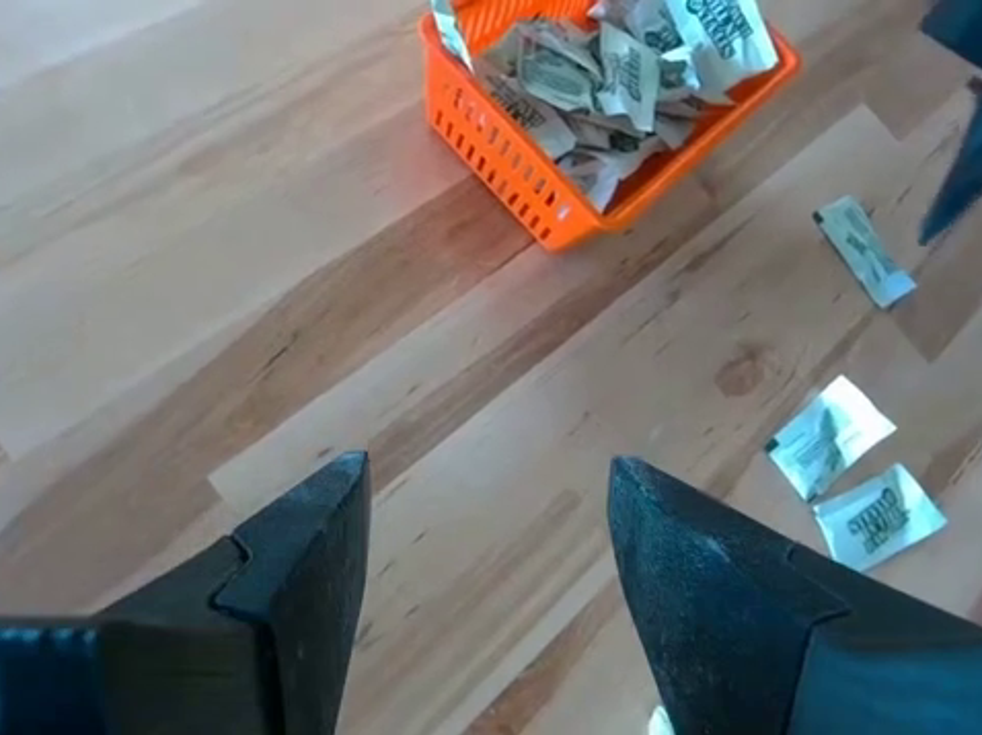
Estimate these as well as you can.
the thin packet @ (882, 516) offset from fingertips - Right by 20.1 cm, down by 11.4 cm, forward by 17.7 cm.
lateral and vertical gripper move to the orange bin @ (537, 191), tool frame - Right by 3.0 cm, up by 3.3 cm.
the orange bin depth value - 27.6 cm.
